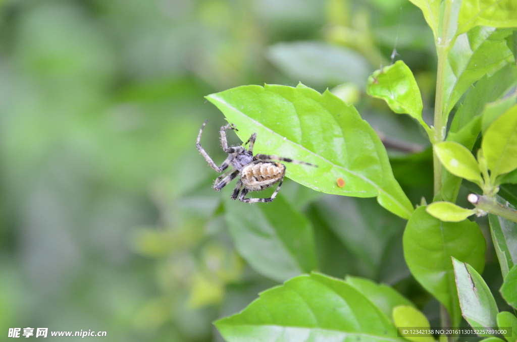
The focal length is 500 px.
> Before I do anything, I need to know how wide the green leaf @ column 316, row 139 is. Use centimeters. Number only.
2.0
> What is the longest measurement of the green leaf @ column 316, row 139? Use centimeters. Number only.
4.8
> Give the depth of the green leaf @ column 316, row 139 relative to the camera. Use centimeters. Number only.
11.1
